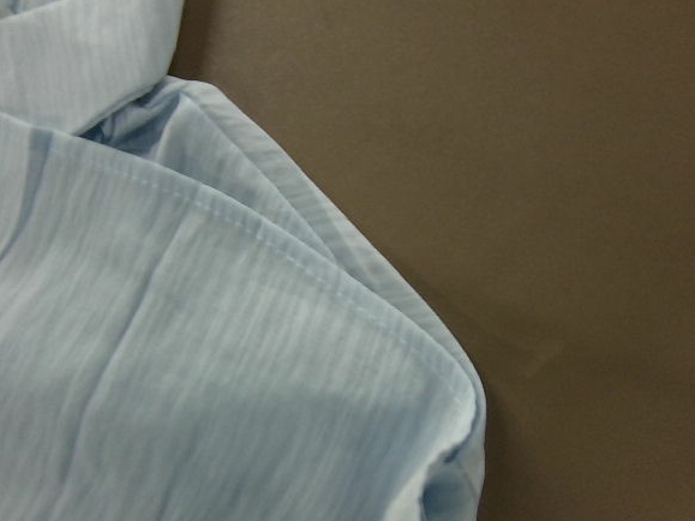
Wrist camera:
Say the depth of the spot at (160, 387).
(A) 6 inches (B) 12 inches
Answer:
A
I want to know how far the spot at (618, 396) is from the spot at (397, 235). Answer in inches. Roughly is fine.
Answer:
3 inches
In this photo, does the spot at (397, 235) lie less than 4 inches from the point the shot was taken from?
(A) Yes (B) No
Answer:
B
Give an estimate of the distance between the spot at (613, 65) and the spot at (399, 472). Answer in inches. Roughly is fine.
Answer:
5 inches
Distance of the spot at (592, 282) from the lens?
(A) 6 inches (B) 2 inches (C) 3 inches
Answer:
A
